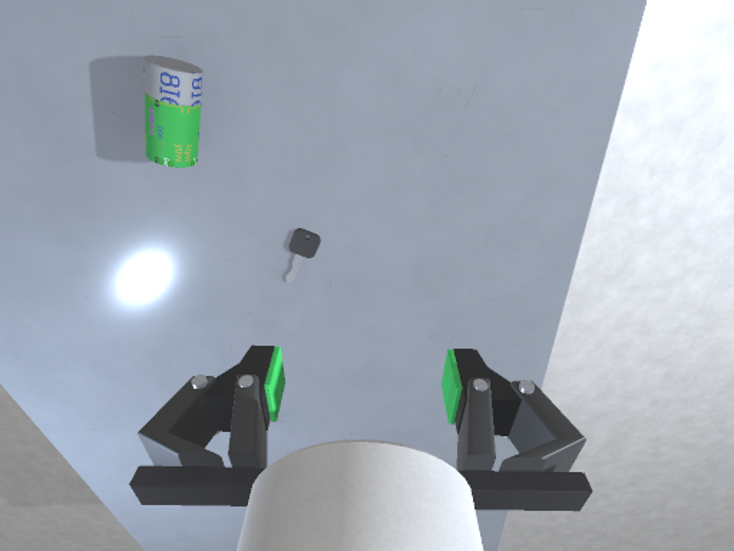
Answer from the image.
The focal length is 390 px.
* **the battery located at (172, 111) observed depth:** 245 millimetres
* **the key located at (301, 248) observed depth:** 334 millimetres
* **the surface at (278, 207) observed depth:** 316 millimetres
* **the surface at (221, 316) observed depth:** 379 millimetres
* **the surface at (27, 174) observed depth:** 300 millimetres
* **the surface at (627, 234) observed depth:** 1100 millimetres
